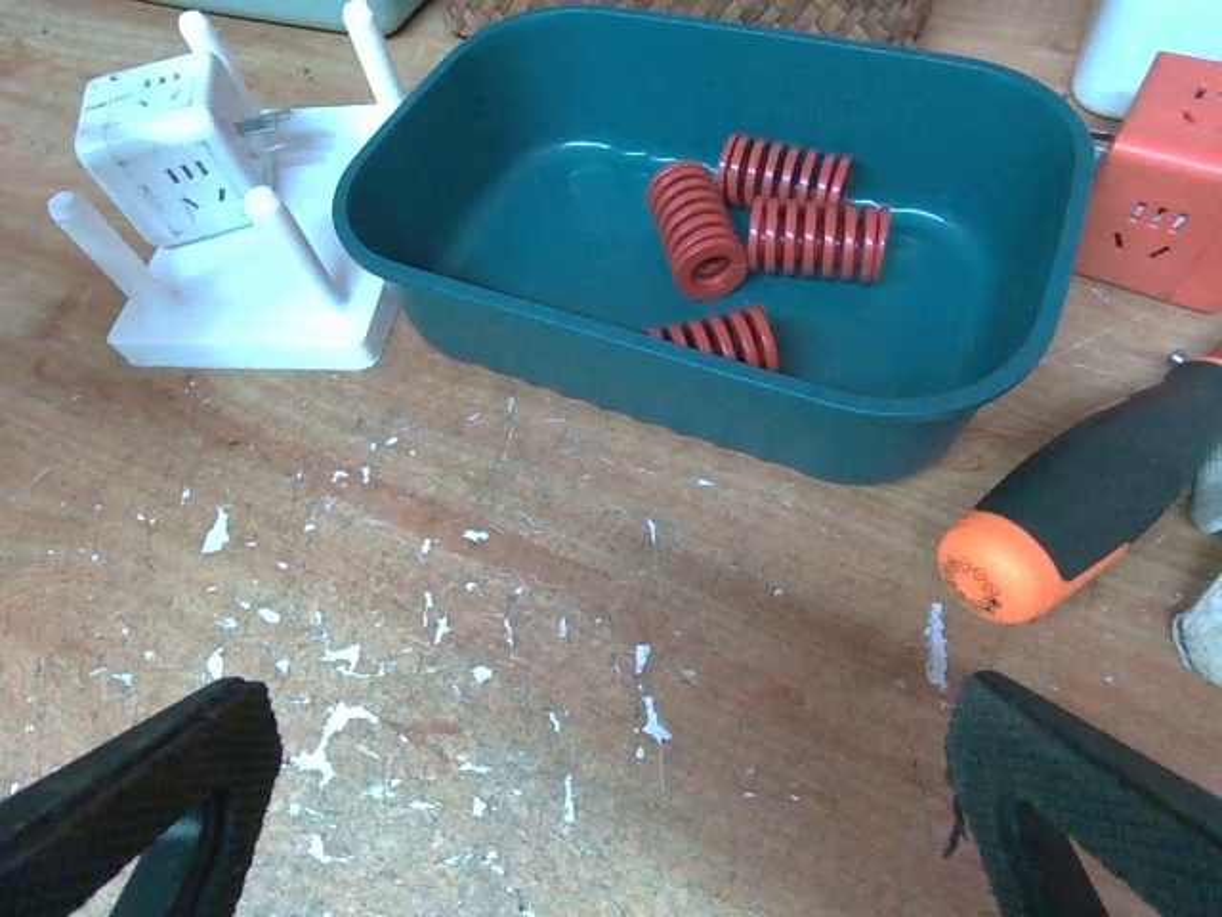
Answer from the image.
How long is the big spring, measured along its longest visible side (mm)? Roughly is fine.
Approx. 59 mm

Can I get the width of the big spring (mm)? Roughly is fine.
Approx. 29 mm

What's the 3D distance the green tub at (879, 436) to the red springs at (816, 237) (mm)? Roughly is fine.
Approx. 102 mm

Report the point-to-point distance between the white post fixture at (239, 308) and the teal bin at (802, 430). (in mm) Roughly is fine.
Approx. 242 mm

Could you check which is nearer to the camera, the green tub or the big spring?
The green tub

